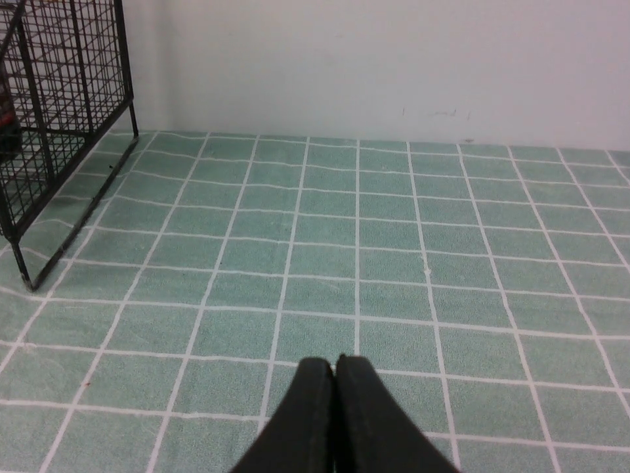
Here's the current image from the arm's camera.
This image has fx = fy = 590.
Q: From this vantage point, how far off is the surface at (621, 157) (inches)?
A: 22.8
Q: From this vantage point, how far off is the surface at (58, 163) (inches)?
A: 18.5
Q: From this vantage point, how far off is the surface at (384, 372) (inches)?
A: 13.4
Q: From this vantage point, how far off is the surface at (486, 83) (inches)?
A: 22.0
